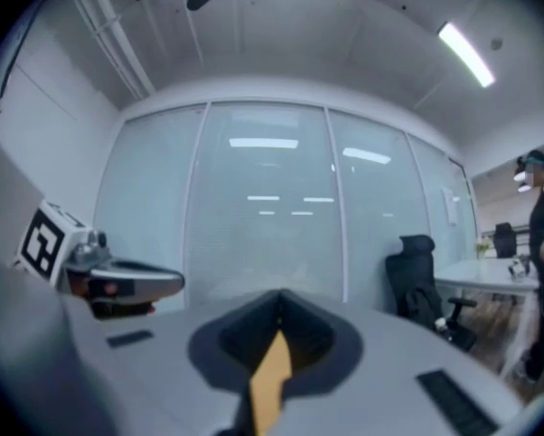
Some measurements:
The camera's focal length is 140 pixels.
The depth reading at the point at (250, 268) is 88.0 centimeters.
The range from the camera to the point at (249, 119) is 107.4 centimeters.
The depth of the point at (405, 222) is 99.2 centimeters.
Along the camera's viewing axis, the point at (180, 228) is 90.2 centimeters out.
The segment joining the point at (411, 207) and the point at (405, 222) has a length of 19.4 centimeters.
